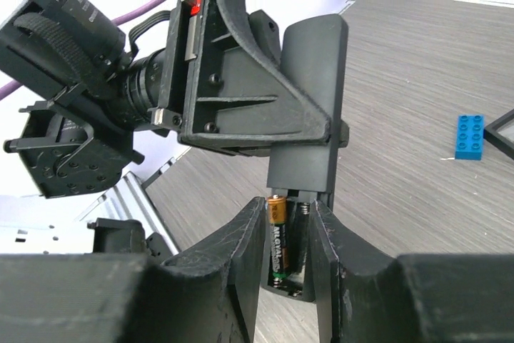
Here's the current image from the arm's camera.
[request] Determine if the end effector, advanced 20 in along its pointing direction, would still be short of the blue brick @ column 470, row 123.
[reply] No
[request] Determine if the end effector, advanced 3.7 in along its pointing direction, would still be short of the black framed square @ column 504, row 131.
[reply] Yes
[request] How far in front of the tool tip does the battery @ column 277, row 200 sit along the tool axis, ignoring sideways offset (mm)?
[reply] 8 mm
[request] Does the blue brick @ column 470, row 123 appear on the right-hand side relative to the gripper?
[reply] Yes
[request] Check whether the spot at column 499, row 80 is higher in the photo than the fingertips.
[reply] Yes
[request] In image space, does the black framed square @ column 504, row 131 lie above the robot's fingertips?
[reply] Yes
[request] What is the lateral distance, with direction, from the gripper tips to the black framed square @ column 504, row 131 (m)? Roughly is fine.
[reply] Right by 0.29 m
